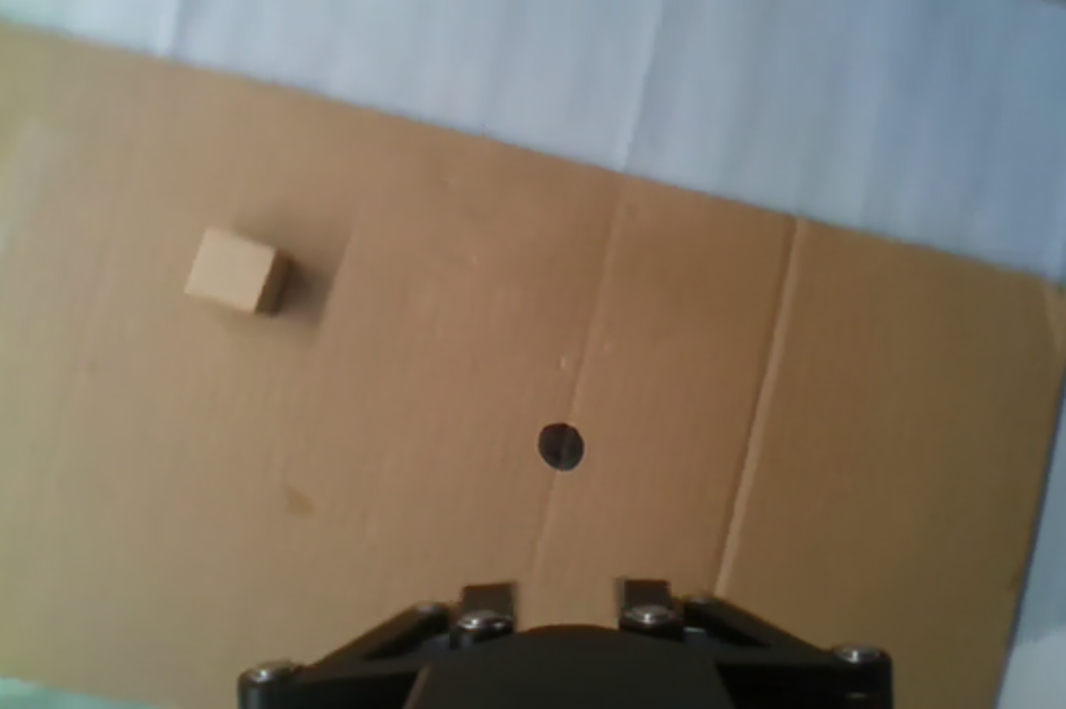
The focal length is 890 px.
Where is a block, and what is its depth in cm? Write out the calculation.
Pixel: (236, 272)
Edge pixels: (228, 304), (250, 241)
Size in the image = √((250 − 228)² + (304 − 241)²) = 67 px
Physical size ≈ 2.8 cm
Distance from the camera = focal length × physical size / size in the image = 890 × 2.8 / 67 = 37.2 cm
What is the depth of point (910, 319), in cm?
42.8
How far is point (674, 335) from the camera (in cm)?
42.0
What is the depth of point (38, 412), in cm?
39.9
